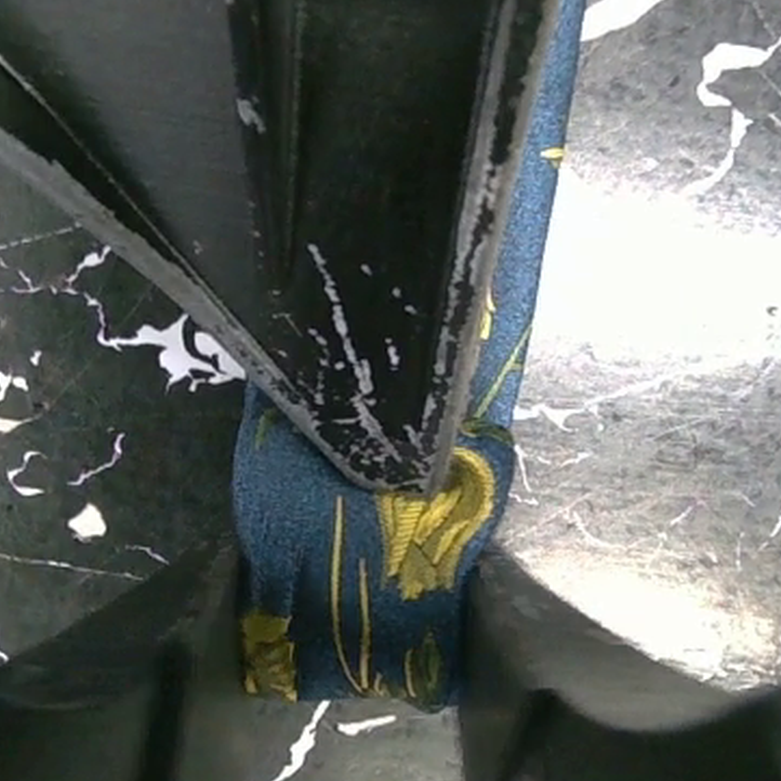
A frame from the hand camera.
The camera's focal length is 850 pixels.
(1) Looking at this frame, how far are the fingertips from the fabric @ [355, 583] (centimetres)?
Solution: 3.1 cm
